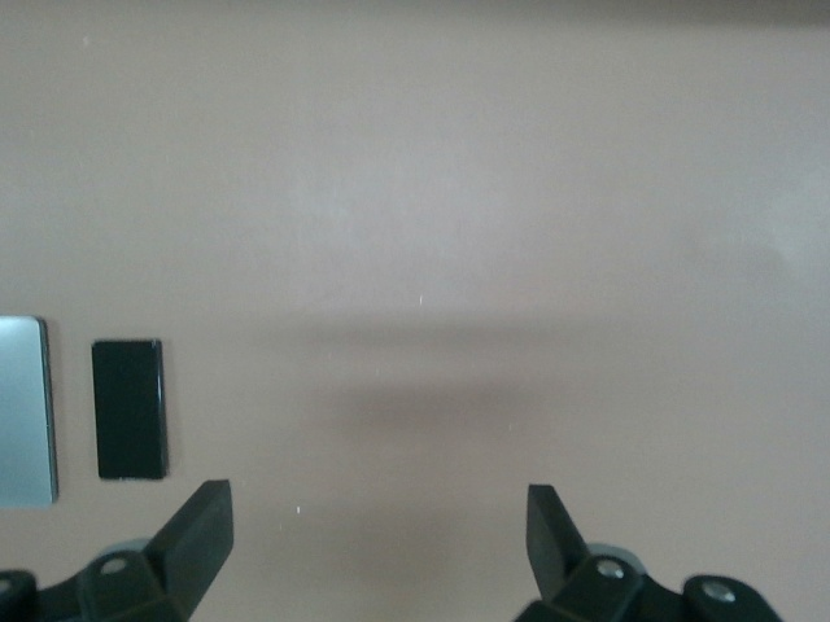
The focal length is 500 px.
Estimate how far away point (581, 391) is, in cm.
56.8
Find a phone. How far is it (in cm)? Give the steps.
Position in the image: (129, 410)
Opposite edges: (126, 340), (133, 479)
Size in the image = sqrt((133 - 126)^2 + (479 - 340)^2) = 139 px
Physical size ≈ 15.8 cm
Distance = focal length * physical size / size in the image = 500 * 15.8 / 139 = 56.8 cm
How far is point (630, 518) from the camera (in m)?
0.582
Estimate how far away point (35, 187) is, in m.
0.530
